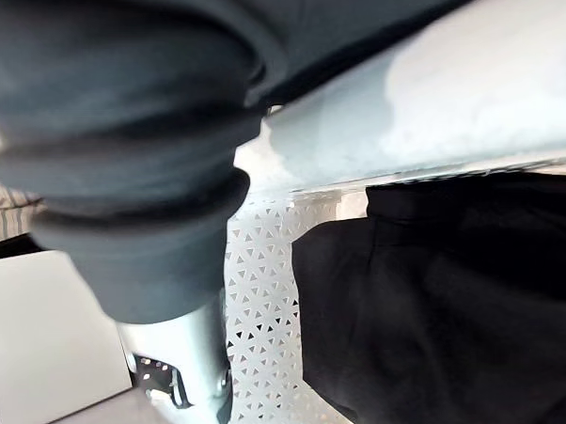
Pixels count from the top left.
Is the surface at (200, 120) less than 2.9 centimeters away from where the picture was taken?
no
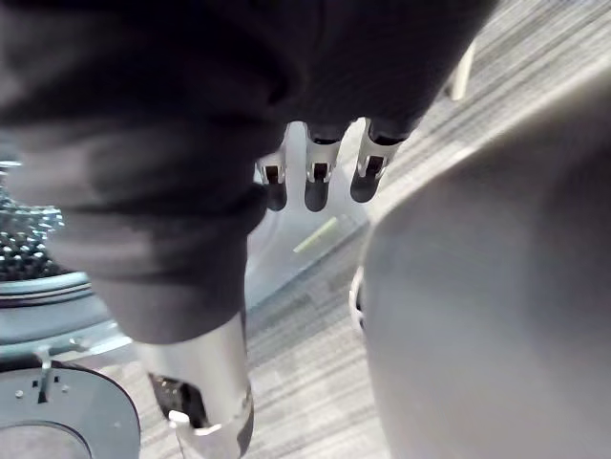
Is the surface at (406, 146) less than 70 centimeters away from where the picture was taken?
yes
